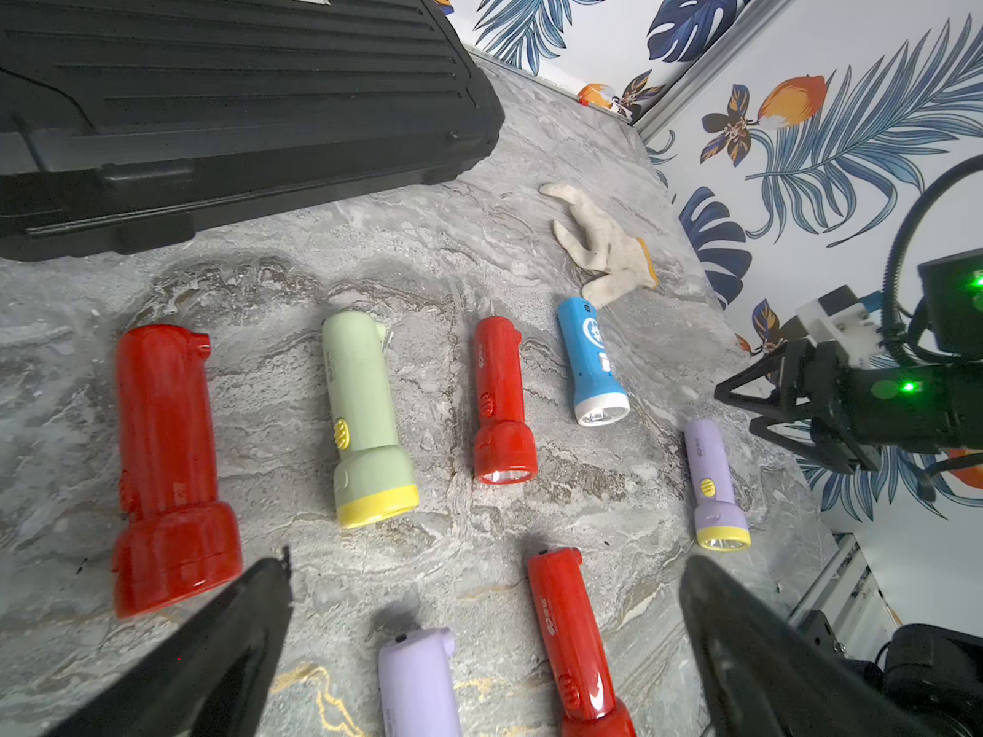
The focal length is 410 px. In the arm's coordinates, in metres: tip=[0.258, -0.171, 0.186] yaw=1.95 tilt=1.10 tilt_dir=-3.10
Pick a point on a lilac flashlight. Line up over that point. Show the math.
Lilac flashlight: at (419, 704)
Where the gripper would land: (308, 598)
Offset right in the image ≈ 0.057 m
Offset up in the image ≈ -0.044 m
Image right, in the arm's axes = (cos(yaw), sin(yaw)) = (cos(1.95), sin(1.95)) = (-0.370, 0.929)
Image up, in the arm's axes = (-sin(yaw), cos(yaw)) = (-0.929, -0.370)
Move = offset right × image right + offset up × image up = 0.057 × (-0.370, 0.929) + (-0.044) × (-0.929, -0.370) = (0.020, 0.069) m
Goal = tip + move = (0.258, -0.171) + (0.020, 0.069) = (0.278, -0.102) m
Distance to move = √(0.020² + 0.069²) = 0.072 m
Lined up already (within 0.02 m)? 0.072 ≥ 0.02, so no
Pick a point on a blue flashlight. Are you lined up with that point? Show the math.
Blue flashlight: at (599, 397)
Where the gripper would land: (308, 598)
Offset right in the image ≈ 0.201 m
Offset up in the image ≈ 0.143 m
Image right, in the arm's axes = (cos(yaw), sin(yaw)) = (cos(1.95), sin(1.95)) = (-0.370, 0.929)
Image up, in the arm's axes = (-sin(yaw), cos(yaw)) = (-0.929, -0.370)
Move = offset right × image right + offset up × image up = 0.201 × (-0.370, 0.929) + 0.143 × (-0.929, -0.370) = (-0.207, 0.134) m
Goal = tip + move = (0.258, -0.171) + (-0.207, 0.134) = (0.051, -0.037) m
Distance to move = √((-0.207)² + 0.134²) = 0.247 m
Lined up (within 0.02 m)? 0.247 ≥ 0.02, so no
